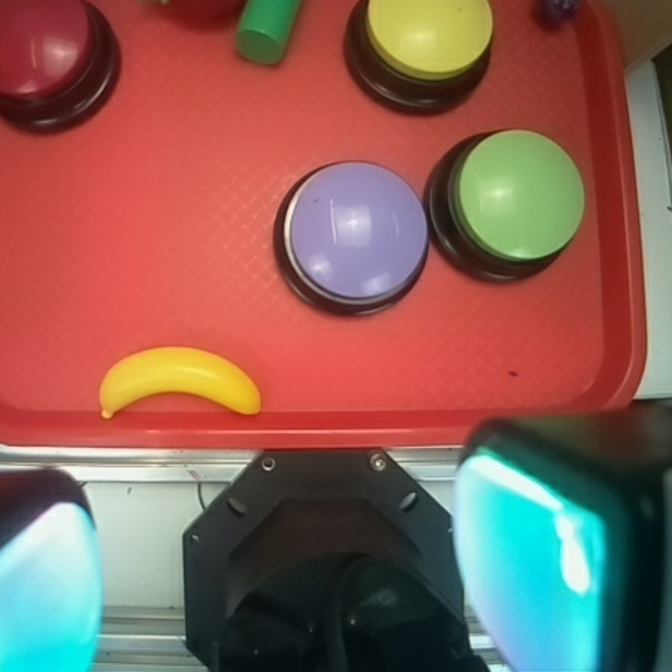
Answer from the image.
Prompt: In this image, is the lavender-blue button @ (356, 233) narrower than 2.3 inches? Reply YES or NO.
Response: NO

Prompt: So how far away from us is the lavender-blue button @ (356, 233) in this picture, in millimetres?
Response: 250 millimetres

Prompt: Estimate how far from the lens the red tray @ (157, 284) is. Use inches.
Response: 11.1 inches

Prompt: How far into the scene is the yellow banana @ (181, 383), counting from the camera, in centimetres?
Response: 25.8 centimetres

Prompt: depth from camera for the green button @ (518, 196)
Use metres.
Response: 0.253 metres

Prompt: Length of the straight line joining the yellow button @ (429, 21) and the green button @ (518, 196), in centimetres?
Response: 10.6 centimetres

